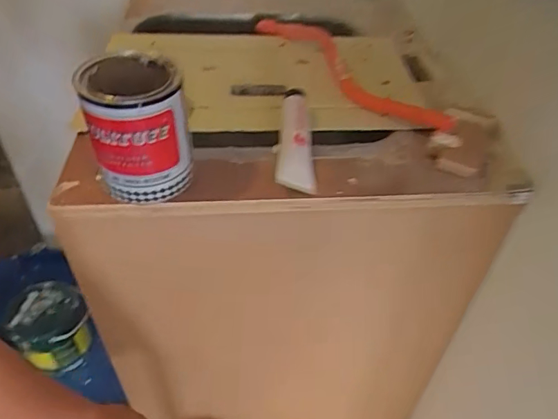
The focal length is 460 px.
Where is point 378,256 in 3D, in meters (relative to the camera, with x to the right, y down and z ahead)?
(0.135, 0.064, 0.624)

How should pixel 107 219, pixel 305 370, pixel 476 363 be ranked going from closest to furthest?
pixel 107 219
pixel 305 370
pixel 476 363

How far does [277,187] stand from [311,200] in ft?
0.137

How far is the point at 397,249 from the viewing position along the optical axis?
2.007ft

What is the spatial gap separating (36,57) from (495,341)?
50.12 inches

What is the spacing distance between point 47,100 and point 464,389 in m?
1.267

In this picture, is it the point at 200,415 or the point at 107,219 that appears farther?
the point at 200,415

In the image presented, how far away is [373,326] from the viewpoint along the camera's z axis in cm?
74.2

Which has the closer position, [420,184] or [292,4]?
[420,184]

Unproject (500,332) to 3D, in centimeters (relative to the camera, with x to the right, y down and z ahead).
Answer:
(48.6, 27.0, 100.7)

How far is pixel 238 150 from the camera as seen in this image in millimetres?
587

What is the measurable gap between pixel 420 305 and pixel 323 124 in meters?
0.316

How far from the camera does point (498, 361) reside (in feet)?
3.329

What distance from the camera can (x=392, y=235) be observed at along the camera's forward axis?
0.586 metres

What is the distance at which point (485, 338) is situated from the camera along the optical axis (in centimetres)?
102.2

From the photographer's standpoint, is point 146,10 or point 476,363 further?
point 476,363

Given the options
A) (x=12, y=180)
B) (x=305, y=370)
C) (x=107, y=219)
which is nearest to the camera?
(x=107, y=219)

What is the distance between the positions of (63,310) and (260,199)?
0.928 m

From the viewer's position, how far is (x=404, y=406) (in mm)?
925

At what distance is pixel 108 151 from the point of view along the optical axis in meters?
0.461

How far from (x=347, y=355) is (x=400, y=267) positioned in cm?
23.8

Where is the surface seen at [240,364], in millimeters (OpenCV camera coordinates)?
(-66, 265, 791)

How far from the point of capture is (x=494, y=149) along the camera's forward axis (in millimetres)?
569
